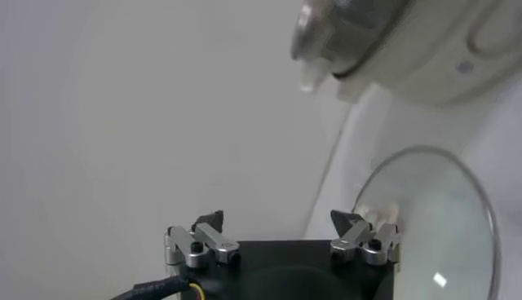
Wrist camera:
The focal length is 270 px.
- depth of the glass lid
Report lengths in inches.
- Around 11.8 inches.
